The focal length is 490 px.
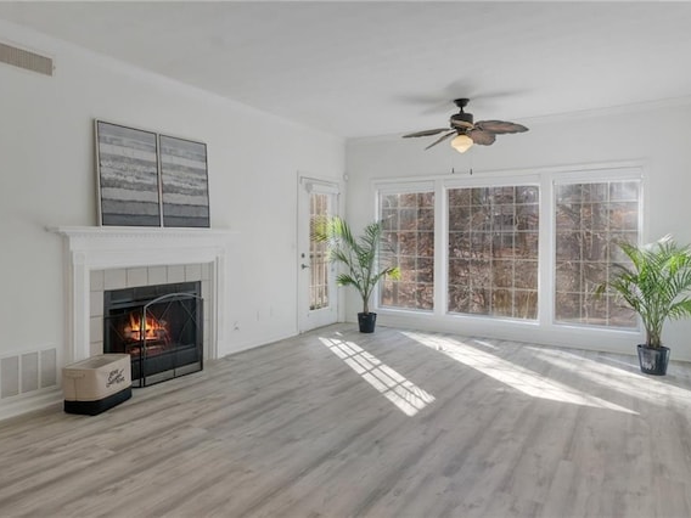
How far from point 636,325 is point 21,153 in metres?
6.25

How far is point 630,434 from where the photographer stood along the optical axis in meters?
3.31

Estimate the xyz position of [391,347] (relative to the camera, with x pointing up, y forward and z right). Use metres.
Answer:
(-1.05, 5.87, 0.54)

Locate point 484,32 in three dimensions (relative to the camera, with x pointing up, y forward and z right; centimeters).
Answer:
(161, 350, 99)

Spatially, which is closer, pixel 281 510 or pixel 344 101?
pixel 281 510

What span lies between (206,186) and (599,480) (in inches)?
162

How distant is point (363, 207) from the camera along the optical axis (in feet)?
24.0

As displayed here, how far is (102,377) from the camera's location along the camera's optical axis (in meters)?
3.60

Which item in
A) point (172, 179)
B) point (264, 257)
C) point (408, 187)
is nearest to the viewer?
point (172, 179)

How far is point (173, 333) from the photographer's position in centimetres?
475

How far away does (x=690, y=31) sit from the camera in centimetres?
353

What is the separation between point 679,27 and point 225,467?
417 cm

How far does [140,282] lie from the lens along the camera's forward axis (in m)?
4.36

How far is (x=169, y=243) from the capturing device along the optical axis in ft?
15.1

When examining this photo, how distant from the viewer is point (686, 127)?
523cm

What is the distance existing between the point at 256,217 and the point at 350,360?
6.54ft

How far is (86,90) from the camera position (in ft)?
13.0

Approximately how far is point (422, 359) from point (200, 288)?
246 cm

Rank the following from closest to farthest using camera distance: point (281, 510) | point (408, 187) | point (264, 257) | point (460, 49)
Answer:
point (281, 510) → point (460, 49) → point (264, 257) → point (408, 187)

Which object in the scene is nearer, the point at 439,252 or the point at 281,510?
the point at 281,510

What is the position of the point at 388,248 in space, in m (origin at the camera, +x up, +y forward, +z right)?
(0.15, 7.25, 0.63)

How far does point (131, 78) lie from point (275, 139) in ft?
6.53

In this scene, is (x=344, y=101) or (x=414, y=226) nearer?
(x=344, y=101)
